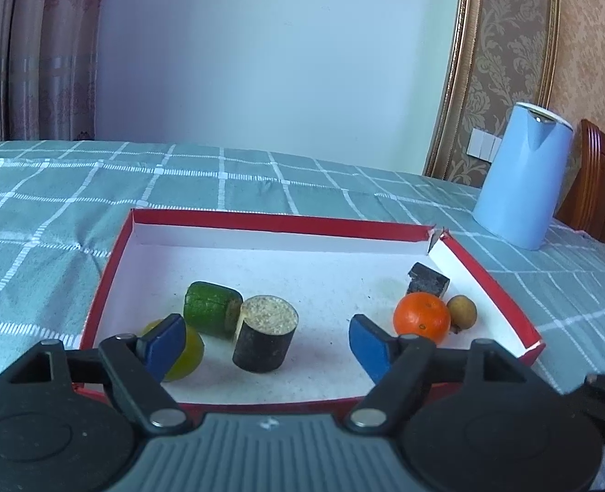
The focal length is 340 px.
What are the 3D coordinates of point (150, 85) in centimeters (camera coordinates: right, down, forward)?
(-52.4, -56.8, 102.6)

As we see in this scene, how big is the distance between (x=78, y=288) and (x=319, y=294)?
0.19 metres

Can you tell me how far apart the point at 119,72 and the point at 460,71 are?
1.16 metres

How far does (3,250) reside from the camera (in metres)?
0.22

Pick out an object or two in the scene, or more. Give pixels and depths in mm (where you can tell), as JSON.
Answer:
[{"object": "wooden chair", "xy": [604, 193]}, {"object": "blue kettle", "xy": [522, 180], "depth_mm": 472}, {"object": "yellow-green tomato", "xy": [186, 354]}, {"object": "red box", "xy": [278, 223], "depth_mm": 312}, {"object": "small brown fruit", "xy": [462, 310], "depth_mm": 260}, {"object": "dark block", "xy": [427, 279], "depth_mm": 271}]

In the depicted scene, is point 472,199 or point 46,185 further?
point 472,199

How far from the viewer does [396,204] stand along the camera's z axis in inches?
20.26

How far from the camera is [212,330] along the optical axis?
0.656 feet

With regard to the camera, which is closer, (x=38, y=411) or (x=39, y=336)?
(x=38, y=411)

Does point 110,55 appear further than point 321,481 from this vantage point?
Yes

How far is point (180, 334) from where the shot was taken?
12.9 cm

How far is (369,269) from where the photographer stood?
0.33 metres

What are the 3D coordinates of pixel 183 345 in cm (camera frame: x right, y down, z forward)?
(-4.8, 4.1, 13.0)

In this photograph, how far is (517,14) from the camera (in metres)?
0.76

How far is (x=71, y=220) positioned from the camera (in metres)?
0.29

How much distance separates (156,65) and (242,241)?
1.03m

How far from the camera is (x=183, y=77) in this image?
3.338 ft

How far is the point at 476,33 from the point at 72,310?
3.809ft
